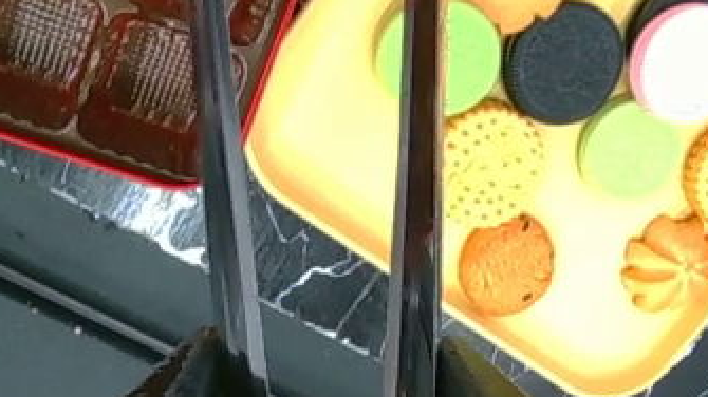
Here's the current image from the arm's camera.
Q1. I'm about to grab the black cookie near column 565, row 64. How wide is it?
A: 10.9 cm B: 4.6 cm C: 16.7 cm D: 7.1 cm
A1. B

